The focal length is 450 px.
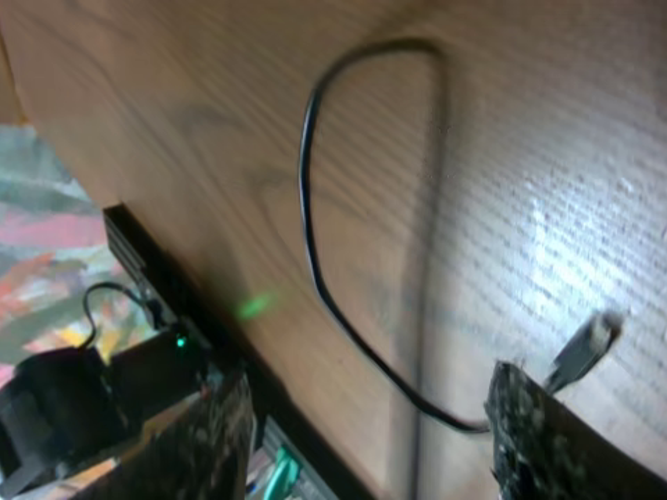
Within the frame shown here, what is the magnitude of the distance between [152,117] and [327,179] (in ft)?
0.693

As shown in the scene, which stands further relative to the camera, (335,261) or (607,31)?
(335,261)

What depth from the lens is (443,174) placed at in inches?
7.12

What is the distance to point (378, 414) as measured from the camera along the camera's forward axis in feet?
0.912

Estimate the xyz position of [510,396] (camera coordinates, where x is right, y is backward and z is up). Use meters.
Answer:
(0.033, -0.082, -0.027)

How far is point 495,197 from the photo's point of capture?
0.547 feet

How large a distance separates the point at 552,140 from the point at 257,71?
16.7cm

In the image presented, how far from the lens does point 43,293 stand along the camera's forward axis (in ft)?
3.157

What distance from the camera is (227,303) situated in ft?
1.282

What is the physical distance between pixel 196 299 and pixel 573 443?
16.01 inches

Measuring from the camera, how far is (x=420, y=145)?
18.5 cm

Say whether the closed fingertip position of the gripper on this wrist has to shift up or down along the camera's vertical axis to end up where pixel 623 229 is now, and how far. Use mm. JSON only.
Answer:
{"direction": "up", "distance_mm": 41}

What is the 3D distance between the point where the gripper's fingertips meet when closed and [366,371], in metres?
0.181

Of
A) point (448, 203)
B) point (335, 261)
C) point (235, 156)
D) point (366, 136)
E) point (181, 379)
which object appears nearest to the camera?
point (448, 203)

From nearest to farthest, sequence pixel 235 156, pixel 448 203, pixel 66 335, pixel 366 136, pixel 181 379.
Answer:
pixel 448 203, pixel 366 136, pixel 235 156, pixel 181 379, pixel 66 335

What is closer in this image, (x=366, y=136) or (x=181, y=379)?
(x=366, y=136)

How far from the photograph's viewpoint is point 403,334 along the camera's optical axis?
23.4cm

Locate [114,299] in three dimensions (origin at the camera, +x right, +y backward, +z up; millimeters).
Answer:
(-518, -1104, -117)

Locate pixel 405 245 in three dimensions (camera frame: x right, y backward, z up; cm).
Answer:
(3.4, -21.1, 0.2)

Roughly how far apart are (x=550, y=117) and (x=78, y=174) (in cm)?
61.8

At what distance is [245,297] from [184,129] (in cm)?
13.5

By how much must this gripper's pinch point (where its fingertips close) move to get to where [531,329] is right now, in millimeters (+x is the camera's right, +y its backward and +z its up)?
(73, -80, 3)

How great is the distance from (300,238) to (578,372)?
0.543ft

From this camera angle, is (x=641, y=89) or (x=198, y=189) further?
(x=198, y=189)

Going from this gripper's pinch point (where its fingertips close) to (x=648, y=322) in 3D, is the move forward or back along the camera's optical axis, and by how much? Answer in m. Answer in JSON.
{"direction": "forward", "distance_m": 0.046}

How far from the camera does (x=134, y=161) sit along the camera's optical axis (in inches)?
17.33

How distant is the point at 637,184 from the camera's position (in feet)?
0.425
